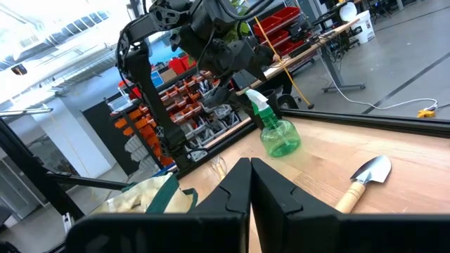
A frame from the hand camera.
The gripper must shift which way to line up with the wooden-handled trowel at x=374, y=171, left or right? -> Easy: right.
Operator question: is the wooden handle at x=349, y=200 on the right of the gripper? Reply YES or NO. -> YES
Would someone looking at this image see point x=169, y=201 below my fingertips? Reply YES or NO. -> YES.
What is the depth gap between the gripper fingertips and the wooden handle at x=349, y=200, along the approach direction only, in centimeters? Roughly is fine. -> About 15 cm along the axis.
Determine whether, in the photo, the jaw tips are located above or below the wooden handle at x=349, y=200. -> In the photo, the jaw tips are above the wooden handle at x=349, y=200.
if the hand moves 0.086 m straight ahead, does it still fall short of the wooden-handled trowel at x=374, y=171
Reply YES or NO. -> YES
